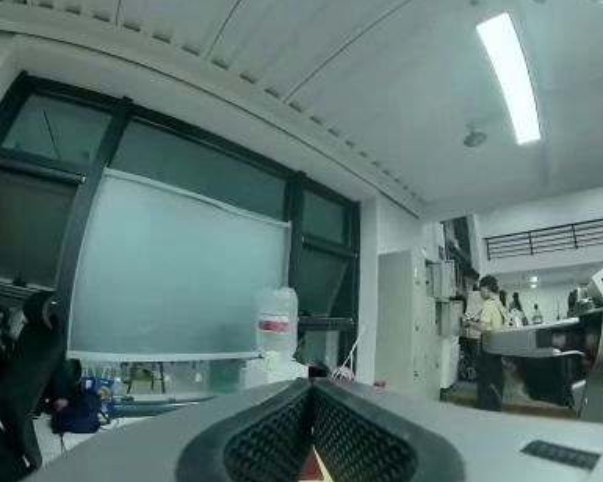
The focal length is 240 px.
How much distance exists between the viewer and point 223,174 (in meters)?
2.01

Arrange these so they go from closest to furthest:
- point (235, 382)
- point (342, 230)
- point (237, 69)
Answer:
point (237, 69) < point (235, 382) < point (342, 230)

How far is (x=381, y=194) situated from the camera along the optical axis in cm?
281.4

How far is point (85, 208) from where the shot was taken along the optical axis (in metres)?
1.17

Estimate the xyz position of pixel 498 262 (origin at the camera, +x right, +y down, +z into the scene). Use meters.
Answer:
(6.391, 0.539, 6.345)

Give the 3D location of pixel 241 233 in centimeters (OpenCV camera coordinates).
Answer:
(-49.4, -6.3, 194.3)

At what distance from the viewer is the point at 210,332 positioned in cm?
161.7

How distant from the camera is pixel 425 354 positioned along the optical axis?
2058 millimetres

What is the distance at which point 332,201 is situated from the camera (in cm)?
281.5

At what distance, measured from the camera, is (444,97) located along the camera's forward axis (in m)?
1.60

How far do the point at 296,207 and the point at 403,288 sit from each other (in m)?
1.30

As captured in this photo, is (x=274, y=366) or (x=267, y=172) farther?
(x=267, y=172)

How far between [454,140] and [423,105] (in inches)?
22.97

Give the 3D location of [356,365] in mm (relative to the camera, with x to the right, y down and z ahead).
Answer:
(601, 1347, 2317)

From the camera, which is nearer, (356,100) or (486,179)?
(356,100)

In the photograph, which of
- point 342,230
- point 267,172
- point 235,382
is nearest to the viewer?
point 235,382

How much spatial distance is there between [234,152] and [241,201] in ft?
1.42

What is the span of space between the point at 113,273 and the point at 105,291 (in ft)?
0.43

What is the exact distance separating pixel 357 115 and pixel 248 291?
5.873ft

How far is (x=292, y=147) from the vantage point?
2.05 metres

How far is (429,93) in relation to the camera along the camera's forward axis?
1.60 meters

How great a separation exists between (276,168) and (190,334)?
1.66 metres

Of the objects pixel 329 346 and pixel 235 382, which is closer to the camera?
pixel 235 382
